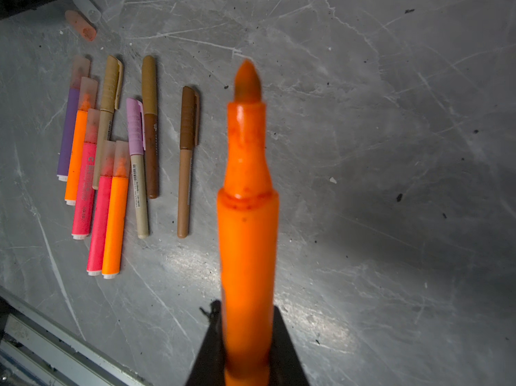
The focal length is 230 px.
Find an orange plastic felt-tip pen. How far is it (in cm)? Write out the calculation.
Position in the image: (249, 203)
Edges: (219, 230), (277, 230)
Apparent size = 277 − 219 = 58 px
Real size ≈ 1.6 cm
Distance from the camera = focal length × real size / apparent size = 230 × 1.6 / 58 = 6.3 cm
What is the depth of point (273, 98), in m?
0.214
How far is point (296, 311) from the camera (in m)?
0.199
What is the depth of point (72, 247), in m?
0.264
